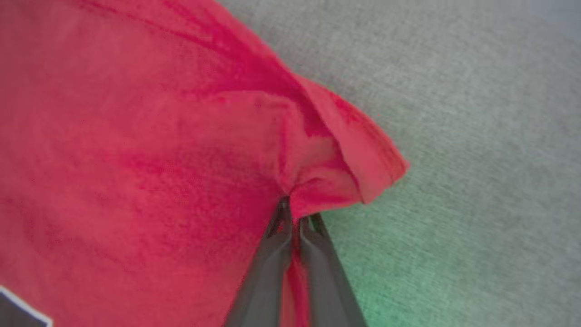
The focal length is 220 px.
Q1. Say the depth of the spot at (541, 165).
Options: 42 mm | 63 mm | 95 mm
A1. 95 mm

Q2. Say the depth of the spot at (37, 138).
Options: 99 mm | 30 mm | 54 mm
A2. 99 mm

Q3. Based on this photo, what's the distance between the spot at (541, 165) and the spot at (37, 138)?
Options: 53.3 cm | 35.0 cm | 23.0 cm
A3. 23.0 cm

